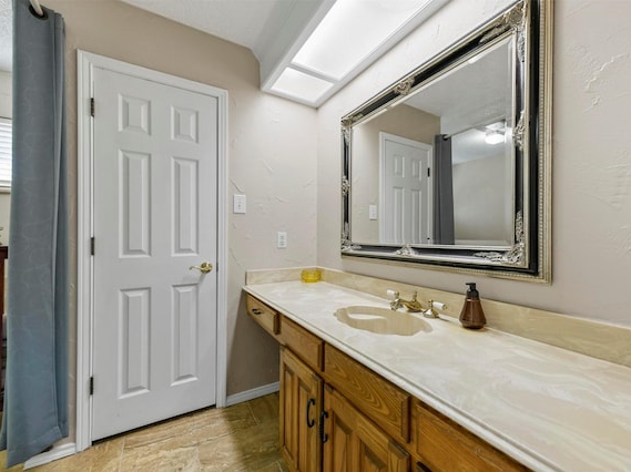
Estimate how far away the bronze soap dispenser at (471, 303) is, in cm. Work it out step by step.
Edges: (466, 282), (479, 329)
Physical size ≈ 17.2 cm
Size in pixels = sqrt((479 - 466)^2 + (329 - 282)^2) = 49 px
Focal length ≈ 290 px
Distance = focal length * physical size / size in pixels = 290 * 17.2 / 49 = 101.8 cm
